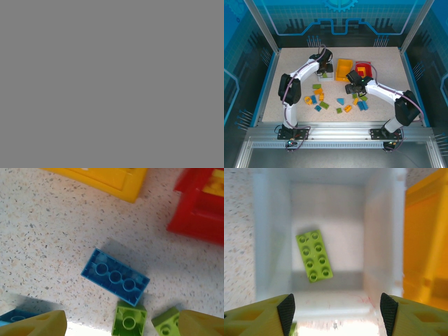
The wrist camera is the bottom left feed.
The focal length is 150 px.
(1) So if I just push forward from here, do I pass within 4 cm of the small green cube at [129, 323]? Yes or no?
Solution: No.
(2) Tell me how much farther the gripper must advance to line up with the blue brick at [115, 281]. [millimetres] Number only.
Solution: 64
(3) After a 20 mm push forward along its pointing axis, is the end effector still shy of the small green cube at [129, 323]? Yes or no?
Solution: Yes.
